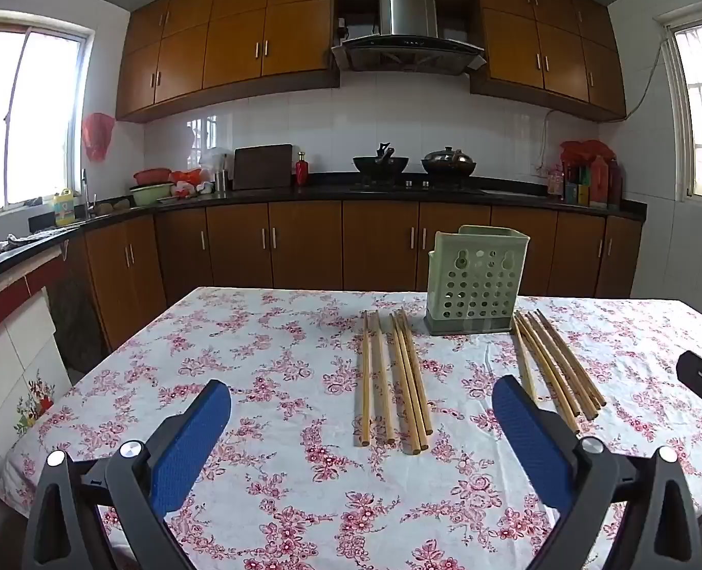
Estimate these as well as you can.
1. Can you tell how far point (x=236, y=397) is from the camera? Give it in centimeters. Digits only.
29.3
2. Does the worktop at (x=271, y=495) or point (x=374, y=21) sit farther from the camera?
point (x=374, y=21)
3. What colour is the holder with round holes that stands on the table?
The holder is pale green.
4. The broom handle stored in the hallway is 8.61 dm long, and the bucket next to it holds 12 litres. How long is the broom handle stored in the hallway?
The broom handle is 8.61 dm long.
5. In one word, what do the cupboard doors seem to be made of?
Wood
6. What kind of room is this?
A kitchen
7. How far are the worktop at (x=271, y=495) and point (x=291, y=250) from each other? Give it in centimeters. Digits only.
148.7
